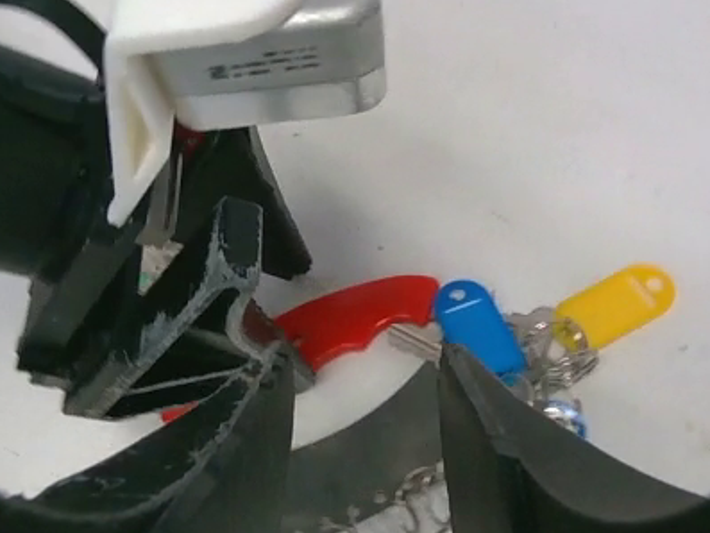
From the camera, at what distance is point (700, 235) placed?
0.860 ft

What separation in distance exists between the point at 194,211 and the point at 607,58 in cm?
20.0

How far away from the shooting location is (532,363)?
0.250 m

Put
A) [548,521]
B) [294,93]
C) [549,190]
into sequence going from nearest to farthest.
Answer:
[548,521] < [294,93] < [549,190]

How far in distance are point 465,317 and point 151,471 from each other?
0.185 metres

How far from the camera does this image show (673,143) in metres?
0.284

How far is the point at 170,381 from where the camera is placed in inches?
8.60

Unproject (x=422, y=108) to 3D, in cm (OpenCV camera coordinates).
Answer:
(3.1, -7.3, 32.0)

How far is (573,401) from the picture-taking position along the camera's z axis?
0.241 metres

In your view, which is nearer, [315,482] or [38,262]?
[38,262]

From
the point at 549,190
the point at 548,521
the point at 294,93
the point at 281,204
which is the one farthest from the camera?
the point at 549,190

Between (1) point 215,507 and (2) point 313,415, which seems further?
(2) point 313,415

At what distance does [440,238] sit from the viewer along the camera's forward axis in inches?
11.20

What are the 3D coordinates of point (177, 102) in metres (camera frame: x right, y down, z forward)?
(-0.035, -0.032, 0.138)

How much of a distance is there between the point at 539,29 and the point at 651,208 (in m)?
0.111

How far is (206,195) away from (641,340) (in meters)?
0.161

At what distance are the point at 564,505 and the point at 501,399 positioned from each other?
0.044 metres

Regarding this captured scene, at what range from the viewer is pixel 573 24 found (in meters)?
0.327

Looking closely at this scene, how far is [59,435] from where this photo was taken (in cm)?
27.6

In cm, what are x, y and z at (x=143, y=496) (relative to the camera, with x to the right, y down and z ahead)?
(-2.1, 2.3, 7.0)

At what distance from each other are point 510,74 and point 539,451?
0.262m

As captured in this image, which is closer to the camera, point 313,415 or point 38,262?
point 38,262

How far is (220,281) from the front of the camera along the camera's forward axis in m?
0.155
